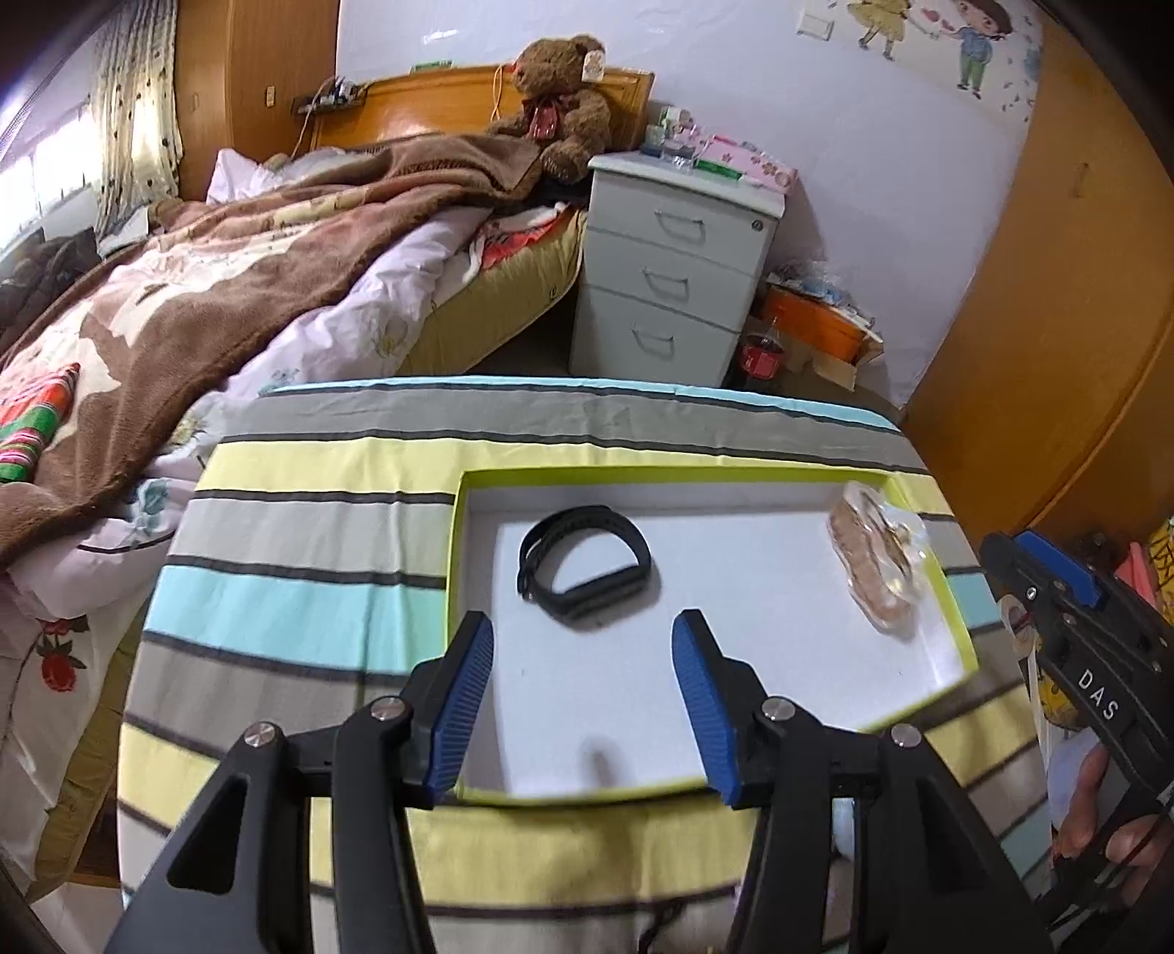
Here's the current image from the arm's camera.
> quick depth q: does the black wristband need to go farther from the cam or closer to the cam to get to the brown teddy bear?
farther
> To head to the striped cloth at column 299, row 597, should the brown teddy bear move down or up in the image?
down
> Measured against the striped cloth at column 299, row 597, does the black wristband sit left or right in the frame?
right
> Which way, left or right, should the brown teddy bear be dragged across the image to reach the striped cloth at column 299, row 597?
left
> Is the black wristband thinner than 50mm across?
no
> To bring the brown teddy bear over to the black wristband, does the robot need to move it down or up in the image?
down
